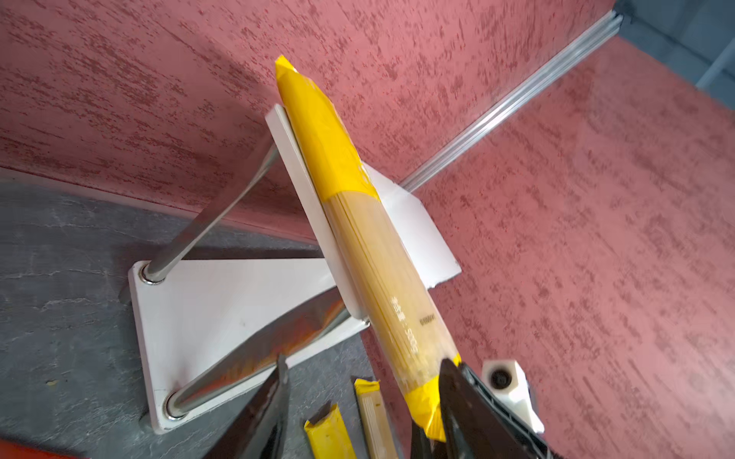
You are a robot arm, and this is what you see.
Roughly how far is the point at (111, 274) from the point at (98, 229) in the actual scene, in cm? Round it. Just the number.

7

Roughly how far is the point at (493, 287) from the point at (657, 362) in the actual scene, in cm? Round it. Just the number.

30

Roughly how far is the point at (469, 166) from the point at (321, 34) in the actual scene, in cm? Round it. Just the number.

53

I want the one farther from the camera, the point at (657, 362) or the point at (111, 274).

point at (657, 362)

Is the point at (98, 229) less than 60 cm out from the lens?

Yes

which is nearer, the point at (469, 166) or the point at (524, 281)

point at (524, 281)

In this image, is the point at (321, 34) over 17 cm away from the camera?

Yes

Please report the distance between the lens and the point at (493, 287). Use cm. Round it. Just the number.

66

